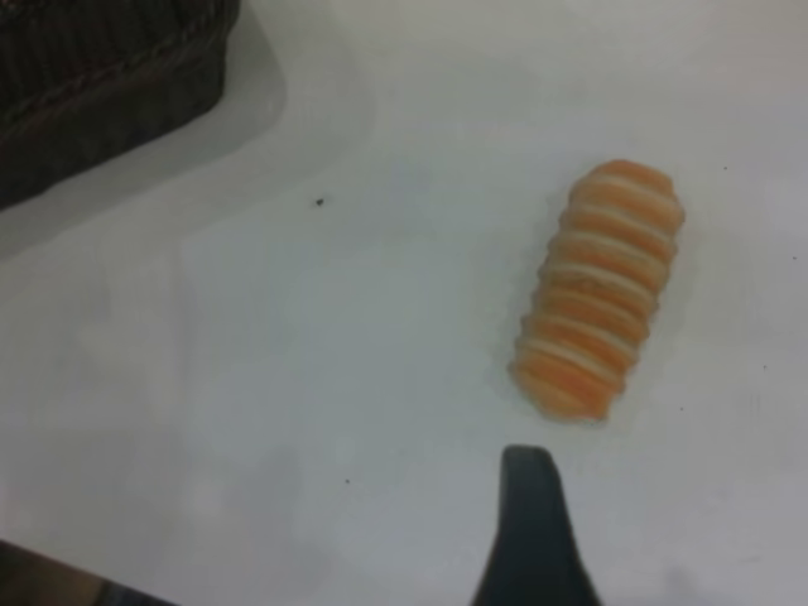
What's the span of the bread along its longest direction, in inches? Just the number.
5.8
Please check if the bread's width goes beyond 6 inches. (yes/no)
no
